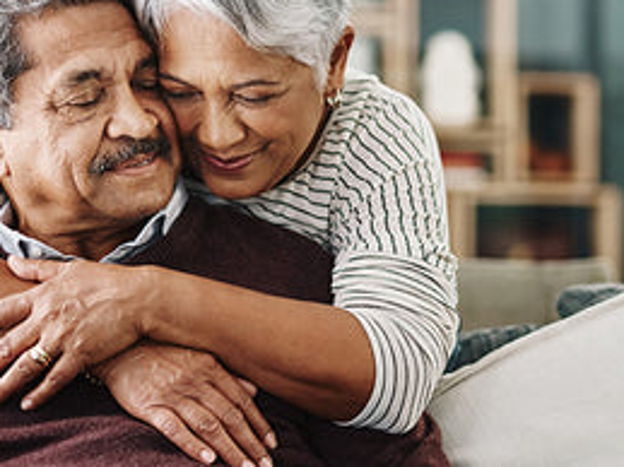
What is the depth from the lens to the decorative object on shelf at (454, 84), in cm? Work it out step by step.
Opposite edges: (451, 29), (450, 128)
Actual size across the line of sight ≈ 38.9 cm
Size in pixels = √((451 − 450)² + (128 − 29)²) = 99 px
Focal length ≈ 1280 px
Depth = focal length × actual size / size in pixels = 1280 × 38.9 / 99 = 502.9 cm
